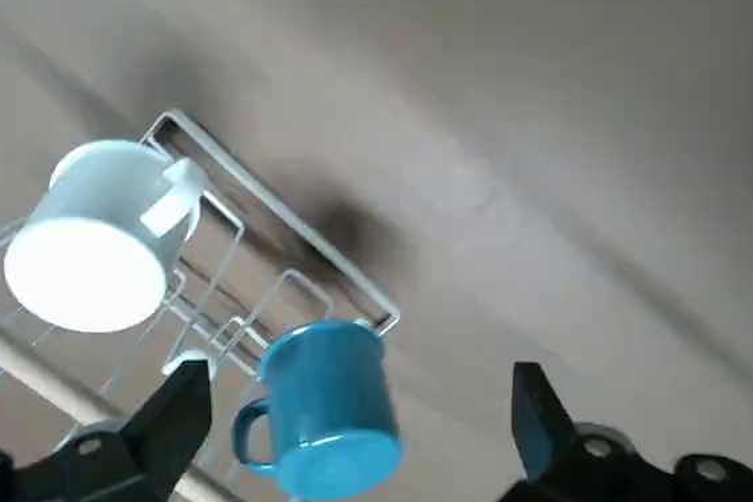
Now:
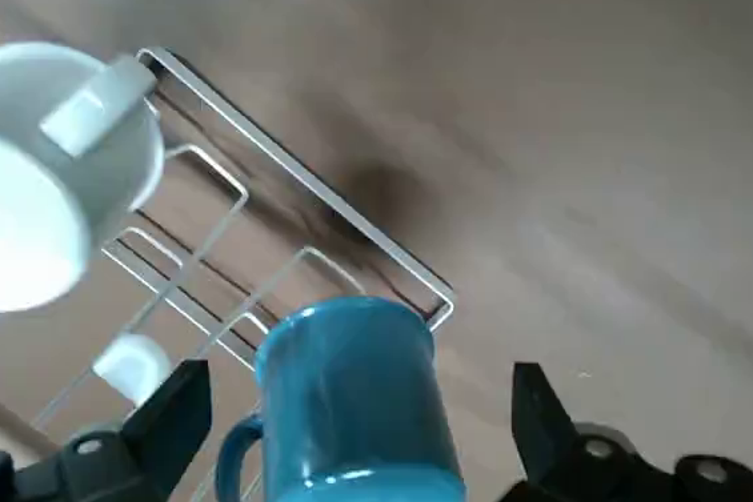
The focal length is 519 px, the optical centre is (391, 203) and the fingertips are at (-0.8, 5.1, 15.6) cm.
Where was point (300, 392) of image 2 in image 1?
[293, 386]
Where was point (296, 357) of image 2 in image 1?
[289, 362]
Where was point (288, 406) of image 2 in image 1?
[285, 395]
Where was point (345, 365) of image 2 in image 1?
[325, 367]
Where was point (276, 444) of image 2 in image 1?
[279, 419]
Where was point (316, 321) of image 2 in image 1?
[303, 338]
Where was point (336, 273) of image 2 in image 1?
[312, 291]
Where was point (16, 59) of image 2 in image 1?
[105, 155]
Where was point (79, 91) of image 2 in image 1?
[166, 194]
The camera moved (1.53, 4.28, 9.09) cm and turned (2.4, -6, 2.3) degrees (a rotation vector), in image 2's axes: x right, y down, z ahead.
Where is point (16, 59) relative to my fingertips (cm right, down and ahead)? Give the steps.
In image 1: (105, 155)
Lens distortion: small
Without the rotation = (105, 155) rotated by (-2.4, 6, -2.3) degrees = (172, 189)
Parallax in x = 172 - 16 = 156 px
Pixels from centre = 172 - 391 = -219 px
Depth = (focal length * move right - pixels from centre * move ahead) / parallax = (519 * 1.53 - (-219) * 9.09) / 156 = (794.07 - (-1990.71)) / 156 = 2784.78 / 156 = 17.9 cm
Right of the camera: about -13.1 cm
Down from the camera: about -5.0 cm
From the fingertips = (right, down, depth) - fingertips = (-13.1, -5.0, 17.9) - (-0.8, 5.1, 15.6) = (-12.3, -10.1, 2.3) cm
Between the fingers? no
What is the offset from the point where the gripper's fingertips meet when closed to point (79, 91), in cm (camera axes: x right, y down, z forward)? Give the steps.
In image 1: (166, 194)
Lens distortion: small
Without the rotation = (166, 194) rotated by (-2.4, 6, -2.3) degrees = (228, 223)
Parallax in x = 228 - 79 = 149 px
Pixels from centre = 228 - 391 = -163 px
Depth = (focal length * move right - pixels from centre * move ahead) / parallax = (519 * 1.53 - (-163) * 9.09) / 149 = (794.07 - (-1481.67)) / 149 = 2275.74 / 149 = 15.3 cm
Right of the camera = (x - centre x) * depth / focal length = (79 - 391) * 15.3 / 519 = -9.2 cm
Down from the camera = (y - centre y) * depth / focal length = (91 - 203) * 15.3 / 519 = -3.3 cm
From the fingertips = (right, down, depth) - fingertips = (-9.2, -3.3, 15.3) - (-0.8, 5.1, 15.6) = (-8.4, -8.4, -0.3) cm
Between the fingers? no
